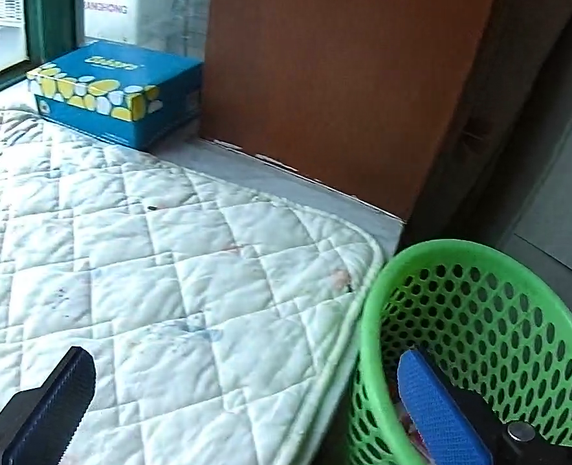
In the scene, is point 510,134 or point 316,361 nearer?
point 316,361

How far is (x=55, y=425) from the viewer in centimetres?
7.7

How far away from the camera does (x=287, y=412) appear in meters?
0.270

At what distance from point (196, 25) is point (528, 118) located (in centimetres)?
89.4

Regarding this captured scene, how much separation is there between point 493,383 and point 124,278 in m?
0.428

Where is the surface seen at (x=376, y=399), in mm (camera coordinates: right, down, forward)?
(59, 104, 231)

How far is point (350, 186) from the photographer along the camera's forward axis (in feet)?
1.571

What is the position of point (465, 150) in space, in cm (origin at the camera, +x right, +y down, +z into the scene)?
(34.3, -15.4, 69.2)

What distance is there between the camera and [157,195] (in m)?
0.417

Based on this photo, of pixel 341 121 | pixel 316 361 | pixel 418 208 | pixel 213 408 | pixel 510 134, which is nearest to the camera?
pixel 213 408

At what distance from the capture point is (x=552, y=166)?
543 millimetres

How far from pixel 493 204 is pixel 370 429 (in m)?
0.606

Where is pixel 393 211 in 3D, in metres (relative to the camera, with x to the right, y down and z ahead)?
(0.131, -0.026, 0.473)

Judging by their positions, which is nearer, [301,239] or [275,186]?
[301,239]

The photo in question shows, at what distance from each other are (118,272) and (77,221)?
0.087 meters

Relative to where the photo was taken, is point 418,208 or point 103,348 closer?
point 103,348

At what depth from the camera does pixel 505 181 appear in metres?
0.689

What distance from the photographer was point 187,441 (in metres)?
0.240

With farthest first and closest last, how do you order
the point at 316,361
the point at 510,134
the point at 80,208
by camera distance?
the point at 510,134 > the point at 80,208 > the point at 316,361

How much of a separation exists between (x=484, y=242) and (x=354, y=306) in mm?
501

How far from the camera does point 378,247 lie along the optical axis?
0.419 m

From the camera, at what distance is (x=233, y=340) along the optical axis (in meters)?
0.307

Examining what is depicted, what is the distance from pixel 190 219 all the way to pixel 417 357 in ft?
1.057
